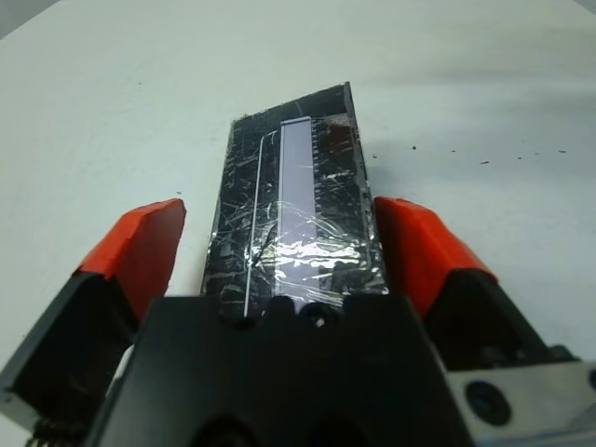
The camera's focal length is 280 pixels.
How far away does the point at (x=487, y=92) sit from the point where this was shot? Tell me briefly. 6.7 in.
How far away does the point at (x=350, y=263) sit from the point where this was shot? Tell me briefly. 3.4 in.
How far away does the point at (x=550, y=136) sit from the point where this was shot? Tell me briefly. 5.8 in.
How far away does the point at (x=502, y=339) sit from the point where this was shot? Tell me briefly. 2.4 in.
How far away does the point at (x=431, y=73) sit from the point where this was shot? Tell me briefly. 7.3 in.
